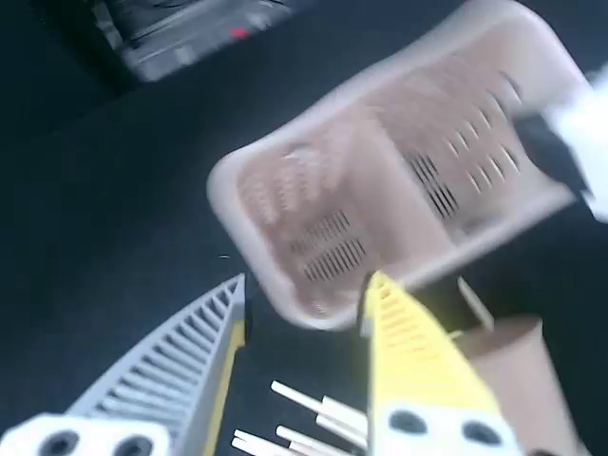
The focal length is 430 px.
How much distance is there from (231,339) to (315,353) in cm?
22.1

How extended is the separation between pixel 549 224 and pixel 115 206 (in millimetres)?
355

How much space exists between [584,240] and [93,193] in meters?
0.40

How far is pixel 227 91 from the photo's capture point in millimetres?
407

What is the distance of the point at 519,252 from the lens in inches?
13.14

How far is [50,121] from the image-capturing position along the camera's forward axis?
442 mm

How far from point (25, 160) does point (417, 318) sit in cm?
41.2

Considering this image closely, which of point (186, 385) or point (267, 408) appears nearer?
point (186, 385)

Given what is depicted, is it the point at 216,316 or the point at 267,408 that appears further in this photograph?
the point at 267,408

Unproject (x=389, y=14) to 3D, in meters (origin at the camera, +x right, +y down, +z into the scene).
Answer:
(0.093, -0.202, 0.422)

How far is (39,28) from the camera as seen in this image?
47.2cm

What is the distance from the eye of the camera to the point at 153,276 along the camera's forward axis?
34.5 cm

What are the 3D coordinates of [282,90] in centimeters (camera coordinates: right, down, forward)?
(-1.0, -12.3, 40.3)

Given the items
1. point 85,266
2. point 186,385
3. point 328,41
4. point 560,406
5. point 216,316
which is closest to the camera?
point 186,385

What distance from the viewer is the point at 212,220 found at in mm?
360

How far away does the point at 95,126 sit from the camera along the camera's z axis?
15.94 inches

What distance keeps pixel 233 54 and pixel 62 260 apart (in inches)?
9.63

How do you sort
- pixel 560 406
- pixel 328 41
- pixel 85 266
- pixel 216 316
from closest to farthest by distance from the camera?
pixel 216 316 < pixel 560 406 < pixel 85 266 < pixel 328 41

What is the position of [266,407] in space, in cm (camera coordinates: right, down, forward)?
(-1.9, 13.1, 30.8)

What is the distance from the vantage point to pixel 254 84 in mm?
408

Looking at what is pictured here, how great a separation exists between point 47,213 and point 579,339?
1.427 feet

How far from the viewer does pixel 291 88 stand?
0.40m

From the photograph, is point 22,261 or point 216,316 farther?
point 22,261
